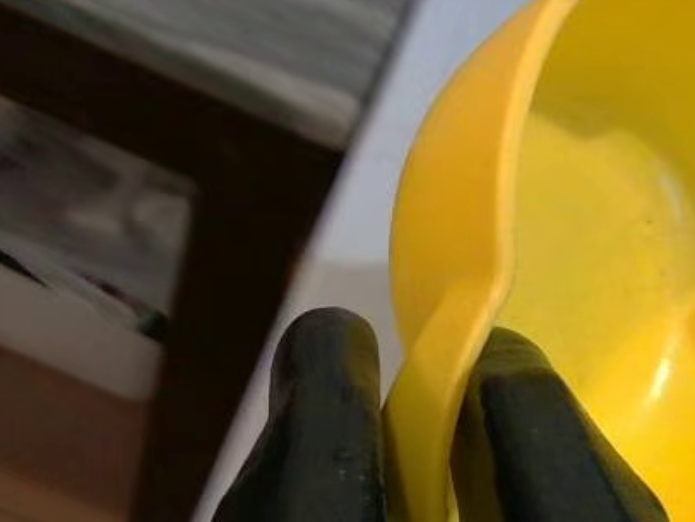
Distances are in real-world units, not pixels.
Query: distance point x=65, y=47 and point x=397, y=67
A rough figure will do. Tell me briefly.
Result: About 6 inches.
Query: What distance separates point x=310, y=341 from point x=172, y=5? A rough figure will do. Tell me briefly.
Result: 10 inches
Query: Next: depth of point x=397, y=67 minus depth of point x=629, y=214. A rough figure will do. Answer in a sentence.
Result: Point x=397, y=67 sits 6 inches further back.
Query: Which lies at a shorter distance from the camera: point x=233, y=62 or point x=310, y=341? Answer in a sentence.
Result: Point x=310, y=341 sits closer.
Query: Give the depth of point x=247, y=105 relative to the camera. A rough figure will do. Answer in a sentence.
Result: It's roughly 11 inches from the lens.
Query: How far off is point x=172, y=5 from whoever took this picture? A rough figure will do. Tell me briefly.
Result: 11 inches.
